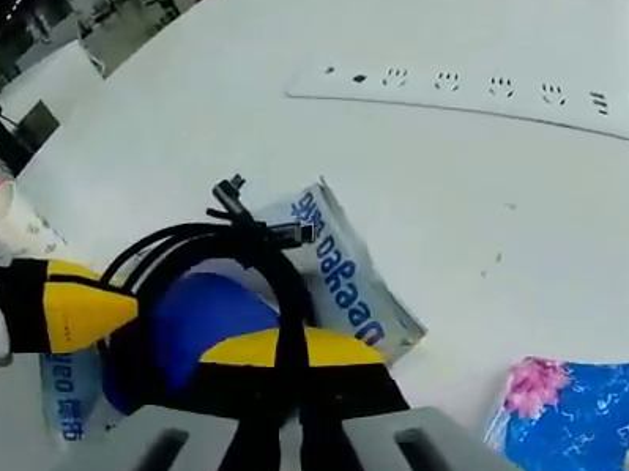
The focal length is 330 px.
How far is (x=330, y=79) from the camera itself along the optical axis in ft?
0.837

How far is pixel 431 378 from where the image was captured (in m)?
0.126

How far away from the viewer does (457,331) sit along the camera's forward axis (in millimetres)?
133

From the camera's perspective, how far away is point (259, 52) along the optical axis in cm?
32.6

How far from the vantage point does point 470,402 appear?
0.378ft

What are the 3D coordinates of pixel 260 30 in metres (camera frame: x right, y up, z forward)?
(-0.066, 0.262, 0.365)

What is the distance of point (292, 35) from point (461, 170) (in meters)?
0.269

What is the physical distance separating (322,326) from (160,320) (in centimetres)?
7.7

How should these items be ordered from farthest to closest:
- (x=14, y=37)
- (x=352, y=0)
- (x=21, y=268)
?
(x=14, y=37), (x=352, y=0), (x=21, y=268)

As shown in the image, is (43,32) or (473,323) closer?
(473,323)

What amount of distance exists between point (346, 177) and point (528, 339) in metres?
0.137

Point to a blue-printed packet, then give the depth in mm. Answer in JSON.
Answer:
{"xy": [342, 287], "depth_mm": 140}

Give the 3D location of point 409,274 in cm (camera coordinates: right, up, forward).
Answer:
(4.5, -2.0, 15.4)

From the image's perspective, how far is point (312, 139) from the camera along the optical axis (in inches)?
8.74

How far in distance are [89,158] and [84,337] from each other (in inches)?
11.59

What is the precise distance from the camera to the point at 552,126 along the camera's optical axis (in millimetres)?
169

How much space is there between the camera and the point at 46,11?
2.610 meters

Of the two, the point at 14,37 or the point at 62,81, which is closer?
the point at 62,81
